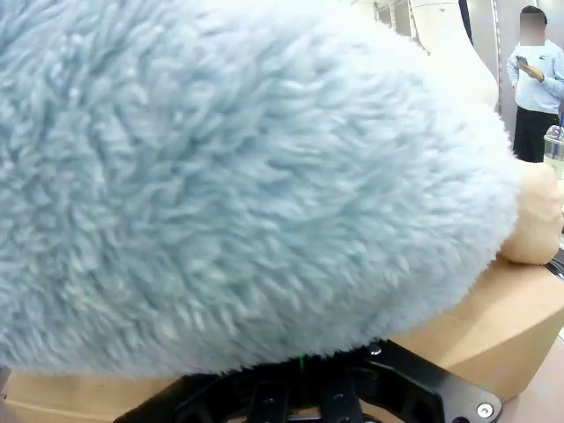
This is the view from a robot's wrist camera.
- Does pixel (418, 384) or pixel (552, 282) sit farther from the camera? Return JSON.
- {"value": "pixel (552, 282)"}
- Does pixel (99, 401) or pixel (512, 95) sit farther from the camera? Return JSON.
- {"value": "pixel (512, 95)"}
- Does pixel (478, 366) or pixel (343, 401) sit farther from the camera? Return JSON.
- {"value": "pixel (478, 366)"}
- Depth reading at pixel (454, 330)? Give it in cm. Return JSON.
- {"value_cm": 14.2}
